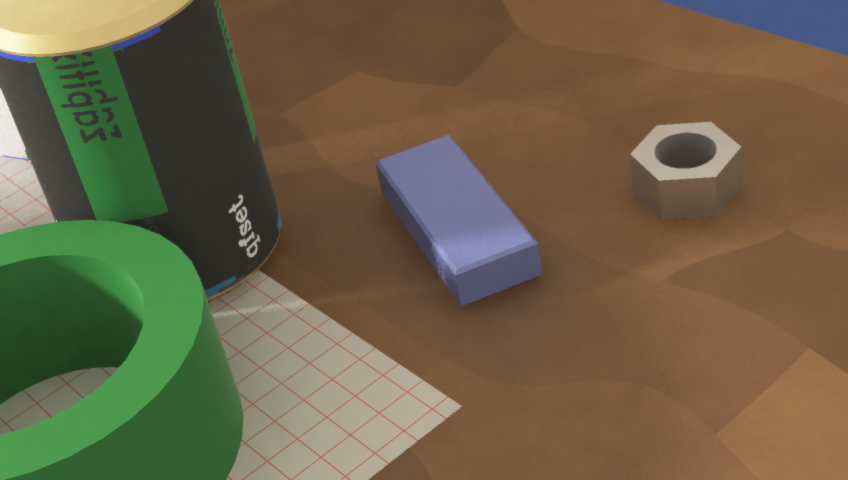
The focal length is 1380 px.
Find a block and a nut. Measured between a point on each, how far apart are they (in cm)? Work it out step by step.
Block: pixel (458, 220), depth ≈ 45.8 cm
Nut: pixel (690, 184), depth ≈ 45.5 cm
Gap in the image plane ≈ 7.7 cm
Depth gap = 45.8 − 45.5 = 0.3 cm
Distance = √(gap in the image plane² + depth gap²) = √(7.7² + 0.3²) = 7.7 cm
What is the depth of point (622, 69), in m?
0.543
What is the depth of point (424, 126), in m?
0.534
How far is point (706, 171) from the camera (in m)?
0.455
